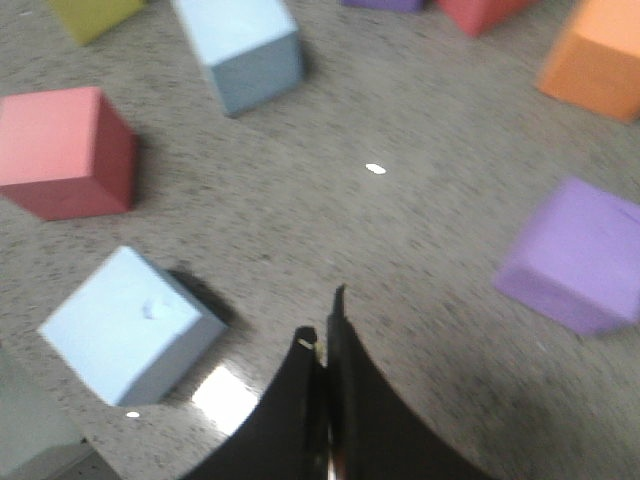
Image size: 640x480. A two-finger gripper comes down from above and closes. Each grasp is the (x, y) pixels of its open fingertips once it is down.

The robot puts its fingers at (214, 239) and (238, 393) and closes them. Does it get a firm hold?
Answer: No

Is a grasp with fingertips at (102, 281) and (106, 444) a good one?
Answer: No

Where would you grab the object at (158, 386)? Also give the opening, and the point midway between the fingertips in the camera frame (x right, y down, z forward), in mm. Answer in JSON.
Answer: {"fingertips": [[91, 392], [180, 261]], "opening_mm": 85, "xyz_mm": [-103, 55, 284]}

